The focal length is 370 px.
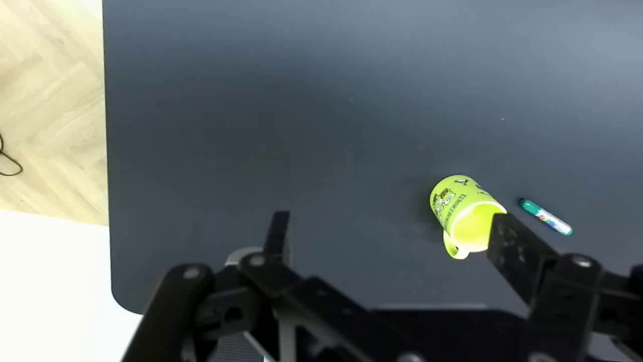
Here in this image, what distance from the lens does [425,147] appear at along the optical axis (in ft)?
1.907

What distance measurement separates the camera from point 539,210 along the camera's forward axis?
629mm

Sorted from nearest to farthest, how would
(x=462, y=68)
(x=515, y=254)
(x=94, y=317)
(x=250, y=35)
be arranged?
1. (x=515, y=254)
2. (x=250, y=35)
3. (x=462, y=68)
4. (x=94, y=317)

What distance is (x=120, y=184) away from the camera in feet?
1.864

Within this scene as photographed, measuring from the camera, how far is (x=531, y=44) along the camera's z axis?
20.75 inches

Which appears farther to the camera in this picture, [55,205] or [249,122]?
[55,205]

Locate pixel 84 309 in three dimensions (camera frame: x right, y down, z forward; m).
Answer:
(-0.715, 0.381, 1.104)

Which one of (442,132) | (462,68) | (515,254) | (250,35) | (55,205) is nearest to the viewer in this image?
(515,254)

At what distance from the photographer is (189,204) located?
0.593 m

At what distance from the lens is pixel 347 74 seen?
1.727ft

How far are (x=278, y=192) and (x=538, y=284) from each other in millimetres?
493

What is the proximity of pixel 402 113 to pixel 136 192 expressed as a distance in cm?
42.9

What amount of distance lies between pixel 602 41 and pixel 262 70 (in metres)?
0.489

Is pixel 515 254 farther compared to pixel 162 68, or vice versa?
pixel 162 68

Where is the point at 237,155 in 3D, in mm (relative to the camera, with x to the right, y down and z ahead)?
(-131, -42, 565)

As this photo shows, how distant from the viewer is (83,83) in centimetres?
166.0

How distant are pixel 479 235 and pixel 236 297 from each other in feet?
1.701

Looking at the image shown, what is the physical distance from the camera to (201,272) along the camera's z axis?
0.355 feet

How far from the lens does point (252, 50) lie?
1.650 ft

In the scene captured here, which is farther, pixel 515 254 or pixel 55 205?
pixel 55 205

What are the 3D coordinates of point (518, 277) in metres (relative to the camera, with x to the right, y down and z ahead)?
(0.073, 0.035, 0.137)

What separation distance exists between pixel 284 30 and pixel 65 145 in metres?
1.746

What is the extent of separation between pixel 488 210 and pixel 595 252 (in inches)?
13.22
